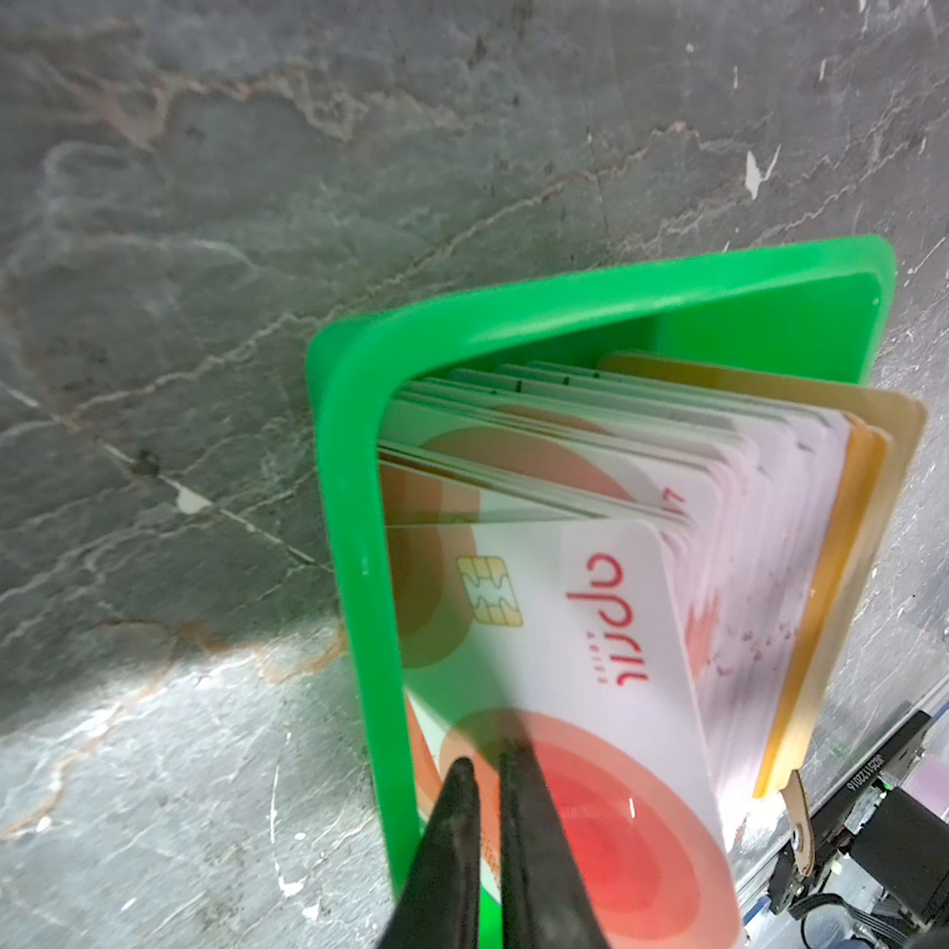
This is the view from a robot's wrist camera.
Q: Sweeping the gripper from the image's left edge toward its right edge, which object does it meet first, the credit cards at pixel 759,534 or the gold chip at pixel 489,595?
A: the gold chip
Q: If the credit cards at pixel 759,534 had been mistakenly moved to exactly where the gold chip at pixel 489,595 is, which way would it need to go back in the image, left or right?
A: right
